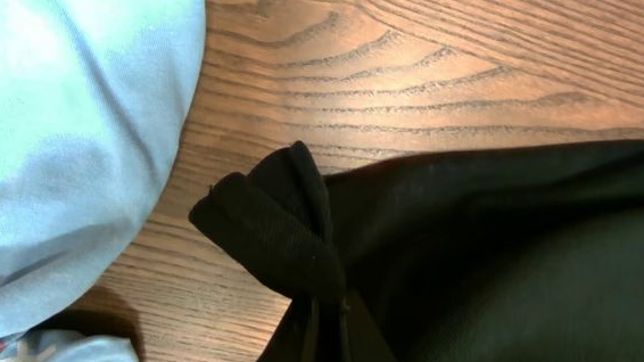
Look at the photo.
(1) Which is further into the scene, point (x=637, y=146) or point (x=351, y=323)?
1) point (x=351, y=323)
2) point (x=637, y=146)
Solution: 2
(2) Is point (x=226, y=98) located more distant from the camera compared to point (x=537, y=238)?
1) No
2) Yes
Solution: 1
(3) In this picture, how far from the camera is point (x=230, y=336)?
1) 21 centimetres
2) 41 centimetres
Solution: 1
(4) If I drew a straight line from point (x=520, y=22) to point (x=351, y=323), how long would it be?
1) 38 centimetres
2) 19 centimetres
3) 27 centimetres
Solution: 2
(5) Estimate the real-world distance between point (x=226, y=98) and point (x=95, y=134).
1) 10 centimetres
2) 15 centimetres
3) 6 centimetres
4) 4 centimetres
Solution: 3
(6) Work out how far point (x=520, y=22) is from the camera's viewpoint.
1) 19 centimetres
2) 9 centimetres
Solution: 1
